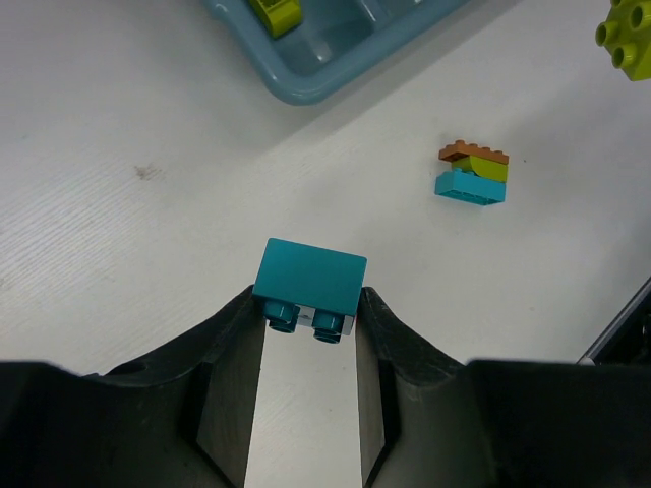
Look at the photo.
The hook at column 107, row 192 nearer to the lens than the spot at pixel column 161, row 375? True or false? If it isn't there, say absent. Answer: absent
